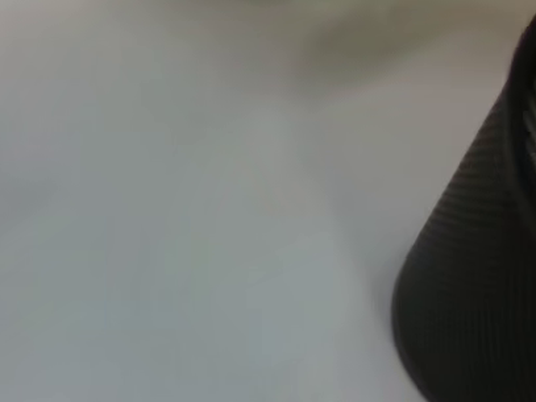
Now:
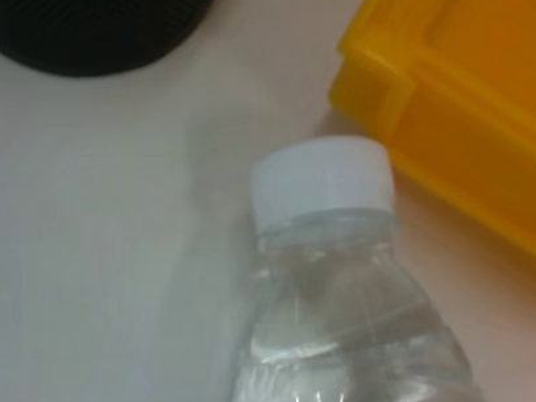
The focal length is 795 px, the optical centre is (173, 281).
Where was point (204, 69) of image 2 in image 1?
out of view
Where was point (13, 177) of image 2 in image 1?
out of view
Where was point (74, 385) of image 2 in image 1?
out of view
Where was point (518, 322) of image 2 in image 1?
out of view
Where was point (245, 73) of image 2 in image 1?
out of view
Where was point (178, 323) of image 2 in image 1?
out of view
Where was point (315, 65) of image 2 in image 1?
out of view
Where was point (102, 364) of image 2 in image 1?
out of view
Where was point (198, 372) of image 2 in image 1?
out of view
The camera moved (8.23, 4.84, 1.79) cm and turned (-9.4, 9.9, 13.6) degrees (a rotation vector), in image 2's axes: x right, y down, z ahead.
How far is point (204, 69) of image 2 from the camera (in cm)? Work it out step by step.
Match in image 1: out of view, so can't triangulate
Depth by eye ≈ 21.8 cm
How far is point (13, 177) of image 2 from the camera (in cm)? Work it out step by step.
Match in image 1: out of view, so can't triangulate
Depth by eye ≈ 20.9 cm
